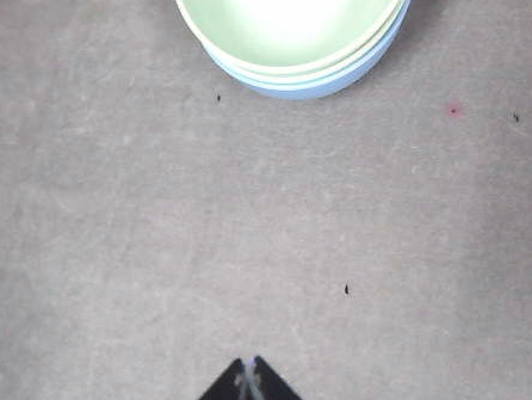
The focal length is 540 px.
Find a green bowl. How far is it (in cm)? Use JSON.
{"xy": [265, 28], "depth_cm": 38.5}
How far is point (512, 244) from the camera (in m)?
0.327
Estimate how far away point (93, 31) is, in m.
0.420
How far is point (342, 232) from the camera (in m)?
0.352
